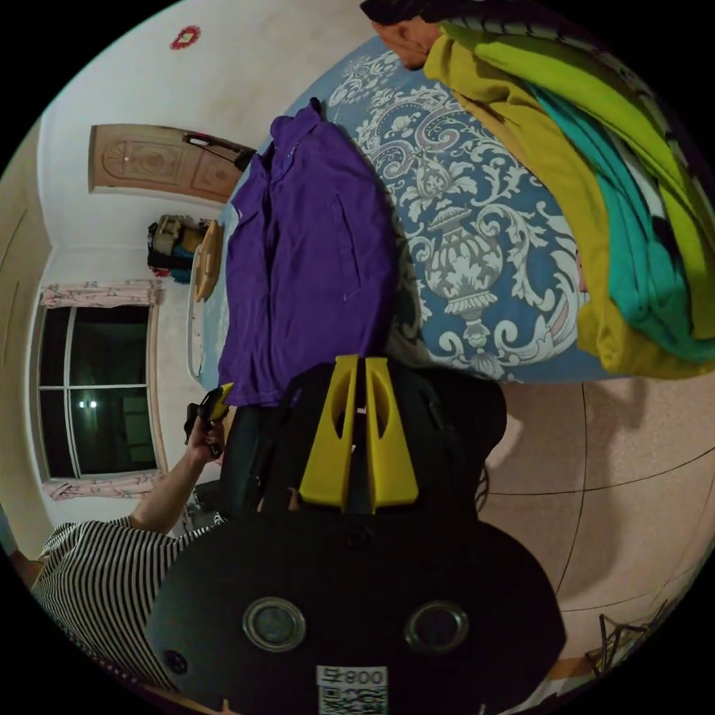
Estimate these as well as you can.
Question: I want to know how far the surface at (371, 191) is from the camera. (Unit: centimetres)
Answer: 23.6 centimetres.

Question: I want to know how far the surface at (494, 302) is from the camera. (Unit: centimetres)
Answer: 15.8 centimetres.

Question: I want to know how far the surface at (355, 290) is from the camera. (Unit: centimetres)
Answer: 26.4 centimetres.

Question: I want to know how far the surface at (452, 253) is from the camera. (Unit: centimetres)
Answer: 18.3 centimetres.

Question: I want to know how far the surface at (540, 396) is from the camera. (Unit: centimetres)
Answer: 51.7 centimetres.

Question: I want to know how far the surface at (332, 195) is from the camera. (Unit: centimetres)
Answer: 29.4 centimetres.

